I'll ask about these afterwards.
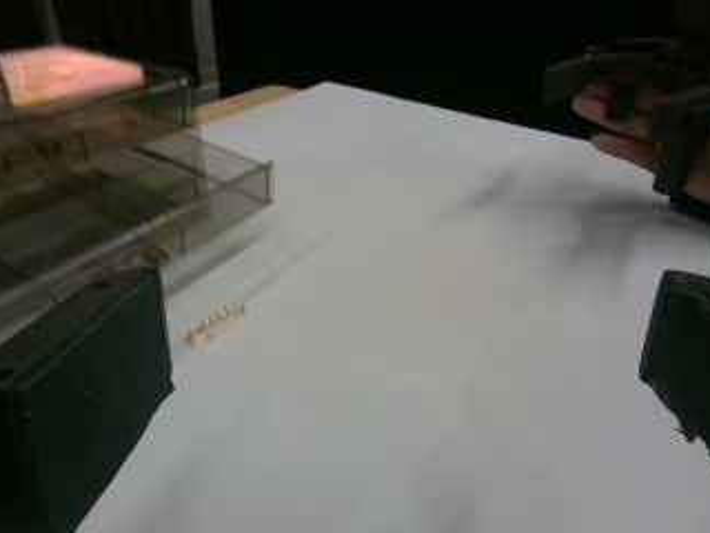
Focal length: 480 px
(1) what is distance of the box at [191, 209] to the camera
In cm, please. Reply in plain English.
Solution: Looking through the camera, the box at [191, 209] is about 26.0 cm away.
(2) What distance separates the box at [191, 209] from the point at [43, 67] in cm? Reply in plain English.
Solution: Measured point to point, the box at [191, 209] and the point at [43, 67] are 18.1 cm apart.
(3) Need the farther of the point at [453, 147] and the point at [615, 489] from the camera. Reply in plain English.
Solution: In terms of distance to the camera, between the point at [453, 147] and the point at [615, 489] the larger belongs to the point at [453, 147].
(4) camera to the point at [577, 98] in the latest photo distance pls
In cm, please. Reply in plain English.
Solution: Along the camera's viewing axis, the point at [577, 98] in the latest photo is 38.2 cm out.
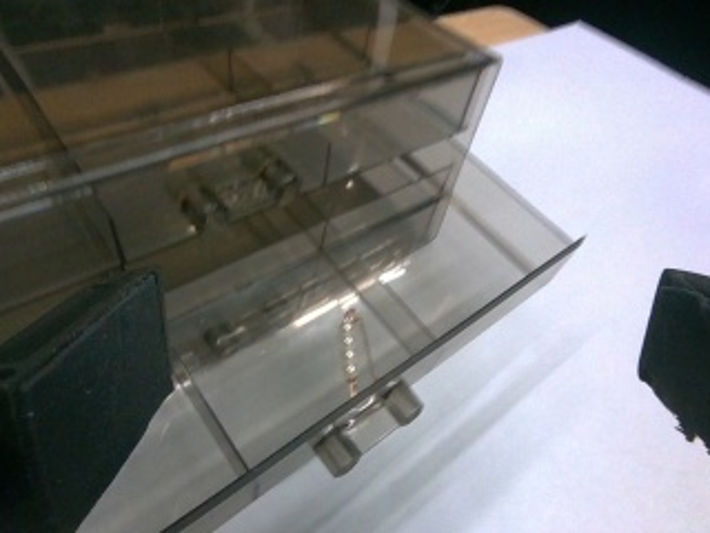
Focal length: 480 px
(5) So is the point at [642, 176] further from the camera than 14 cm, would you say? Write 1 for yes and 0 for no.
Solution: 1
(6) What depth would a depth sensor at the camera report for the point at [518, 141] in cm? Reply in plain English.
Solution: The point at [518, 141] appears at a camera distance of 34.8 cm.
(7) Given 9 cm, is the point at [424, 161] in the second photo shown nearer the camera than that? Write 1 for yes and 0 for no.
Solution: 0
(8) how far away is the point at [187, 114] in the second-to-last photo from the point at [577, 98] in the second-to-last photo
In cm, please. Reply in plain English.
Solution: The distance of the point at [577, 98] in the second-to-last photo from the point at [187, 114] in the second-to-last photo is about 29.8 cm.
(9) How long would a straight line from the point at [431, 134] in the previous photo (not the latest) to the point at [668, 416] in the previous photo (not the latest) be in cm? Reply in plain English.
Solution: The segment joining the point at [431, 134] in the previous photo (not the latest) and the point at [668, 416] in the previous photo (not the latest) has a length of 38.6 cm.
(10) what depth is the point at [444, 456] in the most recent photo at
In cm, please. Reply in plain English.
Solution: The z-distance from the camera to the point at [444, 456] in the most recent photo is 19.0 cm.
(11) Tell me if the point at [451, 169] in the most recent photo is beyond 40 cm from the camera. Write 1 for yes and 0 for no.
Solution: 0
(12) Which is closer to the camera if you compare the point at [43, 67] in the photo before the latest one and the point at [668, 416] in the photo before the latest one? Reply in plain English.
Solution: Between the point at [43, 67] in the photo before the latest one and the point at [668, 416] in the photo before the latest one, the one more in the foreground is the point at [668, 416] in the photo before the latest one.
